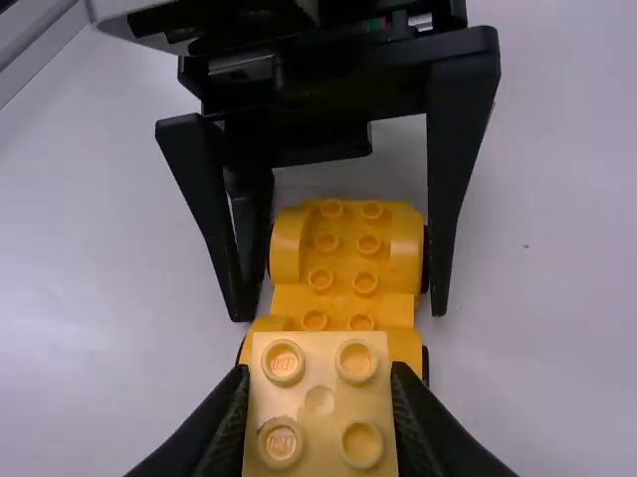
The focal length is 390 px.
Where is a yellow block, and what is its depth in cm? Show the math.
Location: (319, 404)
Edge pixels: (249, 404), (391, 404)
Apparent size = 391 - 249 = 142 px
Actual size ~ 3.1 cm
Depth = focal length * actual size / apparent size = 390 * 3.1 / 142 = 8.5 cm
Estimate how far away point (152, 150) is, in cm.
23.1
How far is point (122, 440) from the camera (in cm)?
14.3
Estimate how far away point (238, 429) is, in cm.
8.0
